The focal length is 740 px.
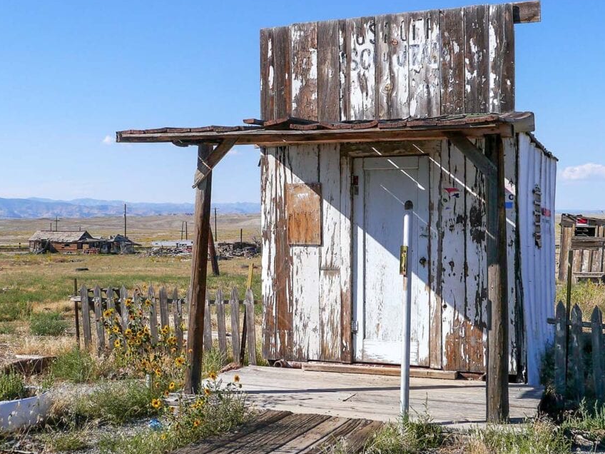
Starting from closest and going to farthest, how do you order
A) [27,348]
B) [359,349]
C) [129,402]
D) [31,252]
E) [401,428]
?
[401,428], [129,402], [359,349], [27,348], [31,252]

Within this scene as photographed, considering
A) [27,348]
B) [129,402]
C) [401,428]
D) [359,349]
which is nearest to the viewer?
[401,428]

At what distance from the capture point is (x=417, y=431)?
6.39m

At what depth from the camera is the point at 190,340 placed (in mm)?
7939

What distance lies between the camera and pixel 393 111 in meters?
9.06

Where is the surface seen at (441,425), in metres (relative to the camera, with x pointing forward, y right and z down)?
(6.65, 1.23, 1.76)

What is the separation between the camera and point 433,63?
8852 mm

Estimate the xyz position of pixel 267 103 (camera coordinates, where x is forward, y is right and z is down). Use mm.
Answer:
(9717, -453, -1613)

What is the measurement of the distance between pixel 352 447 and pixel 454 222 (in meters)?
3.41

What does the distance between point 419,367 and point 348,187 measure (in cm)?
230

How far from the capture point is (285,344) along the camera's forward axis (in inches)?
371

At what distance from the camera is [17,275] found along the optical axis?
32310 mm

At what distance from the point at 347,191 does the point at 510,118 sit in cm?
294

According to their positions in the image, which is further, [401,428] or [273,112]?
[273,112]

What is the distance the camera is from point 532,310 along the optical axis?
9.09 m

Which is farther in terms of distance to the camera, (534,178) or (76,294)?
(76,294)

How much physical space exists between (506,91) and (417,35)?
131 centimetres

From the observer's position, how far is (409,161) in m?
8.77

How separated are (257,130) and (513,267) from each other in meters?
3.32

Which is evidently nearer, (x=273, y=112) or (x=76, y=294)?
(x=273, y=112)

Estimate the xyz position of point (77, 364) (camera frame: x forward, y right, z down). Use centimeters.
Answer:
(963, -290, 177)

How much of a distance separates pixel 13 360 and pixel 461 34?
772cm

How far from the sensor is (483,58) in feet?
28.1
